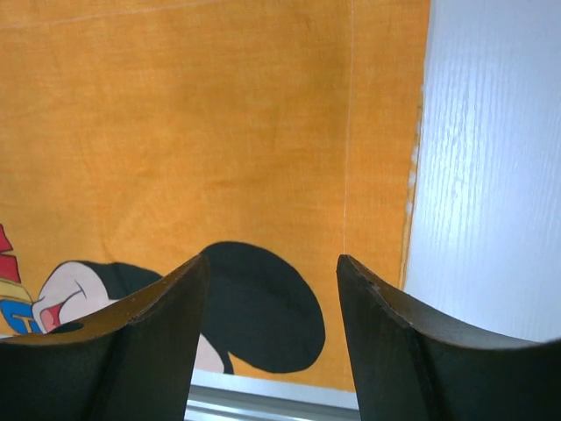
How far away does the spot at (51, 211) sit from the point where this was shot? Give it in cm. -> 35.3 centimetres
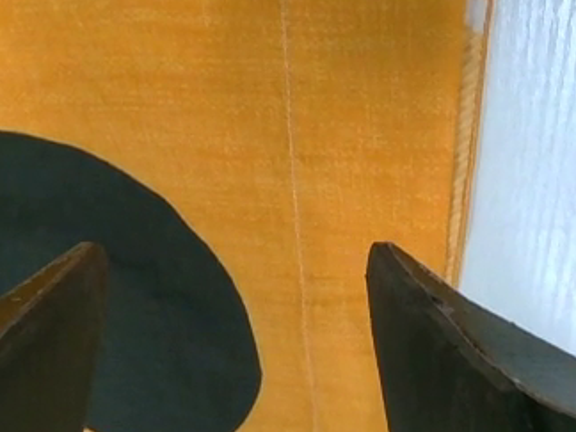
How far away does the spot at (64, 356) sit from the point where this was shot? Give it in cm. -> 11.6 centimetres
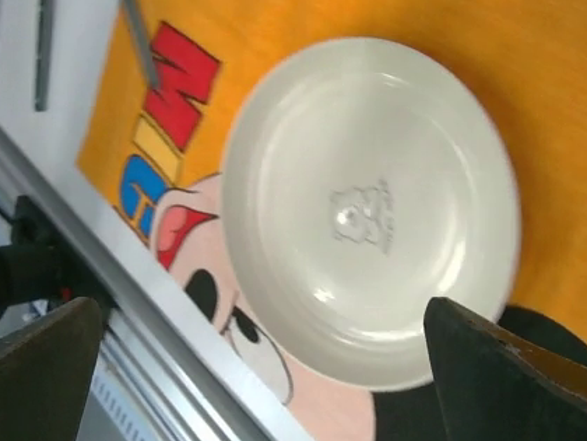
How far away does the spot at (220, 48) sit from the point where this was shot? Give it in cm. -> 39.4 centimetres
